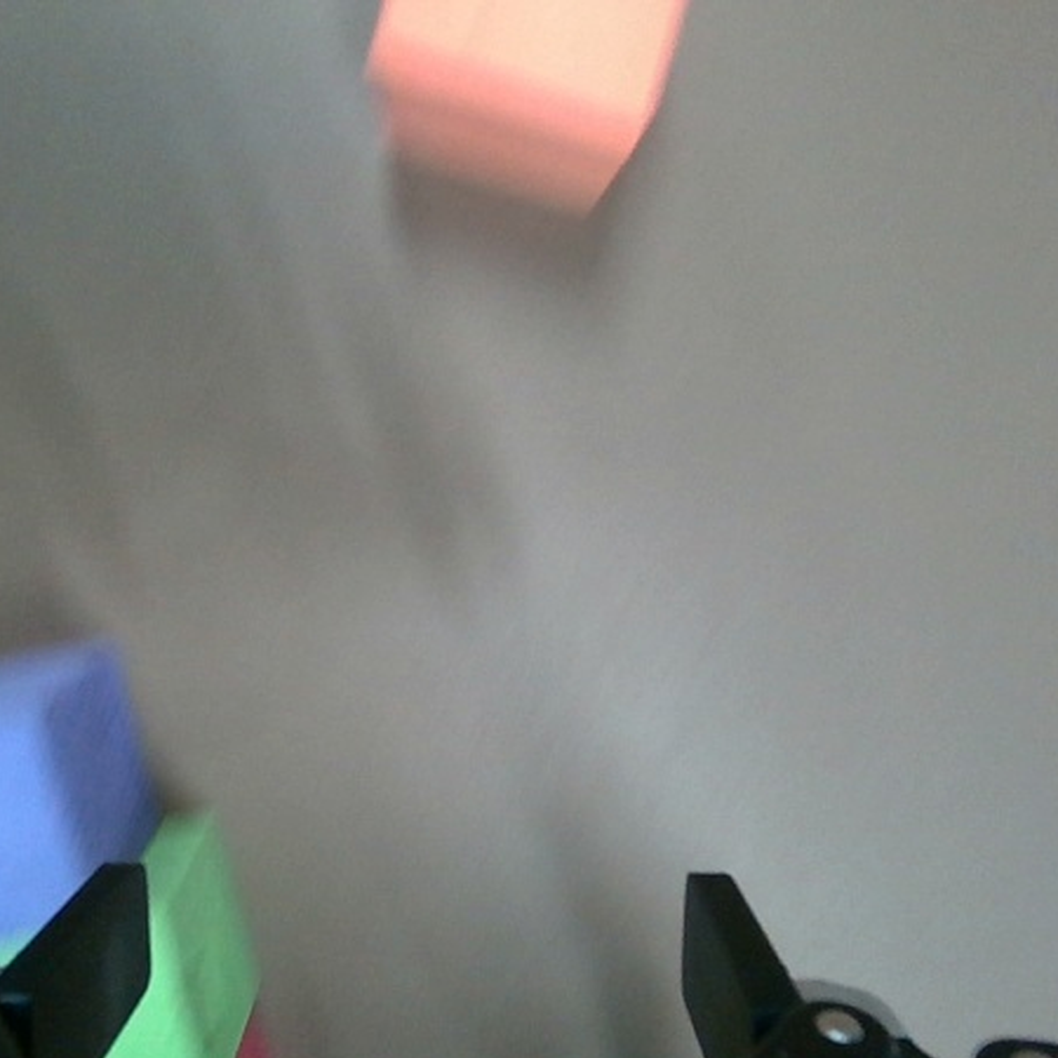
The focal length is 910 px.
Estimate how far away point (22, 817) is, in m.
0.215
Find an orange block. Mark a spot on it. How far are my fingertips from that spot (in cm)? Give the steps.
Where the fingertips would meet: at (418, 918), depth ≈ 16.4 cm
Orange block: at (518, 95), depth ≈ 19.7 cm
Forward = object depth − fingertip depth = 19.7 − 16.4 = 3.3 cm
Right of the fingertips ≈ 2.0 cm
Down from the fingertips ≈ -16.6 cm
Total distance = √(forward² + right² + down²) = √(3.3² + 2.0² + (-16.6)²) = 17.0 cm
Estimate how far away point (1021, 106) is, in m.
0.264
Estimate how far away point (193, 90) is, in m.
0.246
